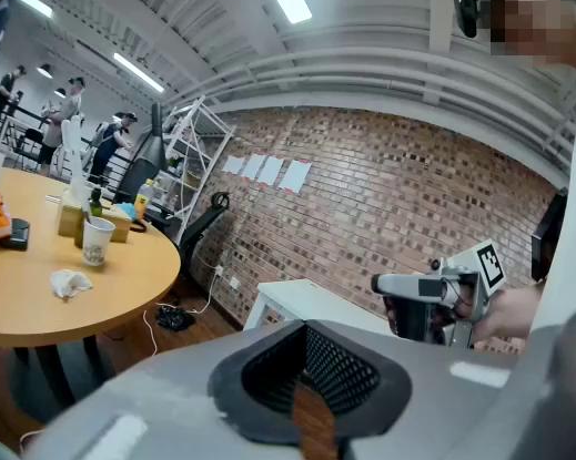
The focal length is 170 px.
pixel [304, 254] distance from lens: 128 cm.
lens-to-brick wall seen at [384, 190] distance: 112 cm.
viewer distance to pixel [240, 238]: 162 cm.
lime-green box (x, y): Not in this picture.
